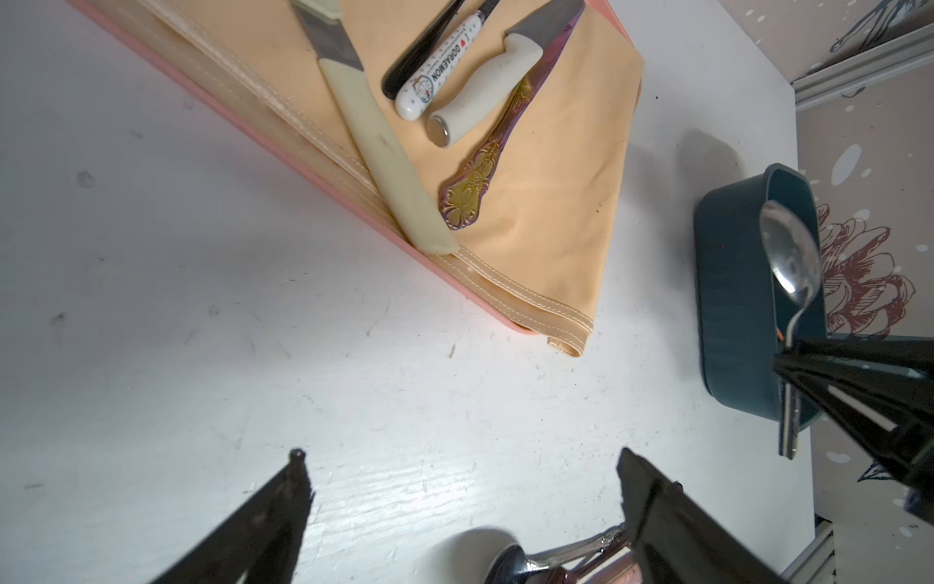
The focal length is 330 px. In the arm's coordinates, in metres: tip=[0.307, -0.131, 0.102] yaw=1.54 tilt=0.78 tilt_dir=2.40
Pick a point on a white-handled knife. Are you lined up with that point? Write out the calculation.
White-handled knife: at (497, 76)
Spot straight below the gripper: (372, 405)
Offset right in the image ≈ 0.064 m
Offset up in the image ≈ 0.179 m
Image right, in the arm's axes = (cos(yaw), sin(yaw)) = (cos(1.54), sin(1.54)) = (0.031, 1.000)
Image up, in the arm's axes = (-sin(yaw), cos(yaw)) = (-1.000, 0.031)
Move = offset right * image right + offset up * image up = 0.064 * (0.031, 1.000) + 0.179 * (-1.000, 0.031) = (-0.177, 0.070) m
New position = tip + move = (0.307, -0.131) + (-0.177, 0.070) = (0.130, -0.061) m
Distance to move = sqrt((-0.177)^2 + 0.070^2) = 0.190 m
Lined up (within 0.02 m)? 0.190 >= 0.02, so no
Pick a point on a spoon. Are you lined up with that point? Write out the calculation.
Spoon: at (793, 254)
Spot straight below the gripper: (372, 405)
Offset right in the image ≈ 0.334 m
Offset up in the image ≈ 0.093 m
Image right, in the arm's axes = (cos(yaw), sin(yaw)) = (cos(1.54), sin(1.54)) = (0.031, 1.000)
Image up, in the arm's axes = (-sin(yaw), cos(yaw)) = (-1.000, 0.031)
Move = offset right * image right + offset up * image up = 0.334 * (0.031, 1.000) + 0.093 * (-1.000, 0.031) = (-0.083, 0.337) m
New position = tip + move = (0.307, -0.131) + (-0.083, 0.337) = (0.224, 0.206) m
Distance to move = sqrt((-0.083)^2 + 0.337^2) = 0.347 m
Lined up (within 0.02 m)? 0.347 >= 0.02, so no
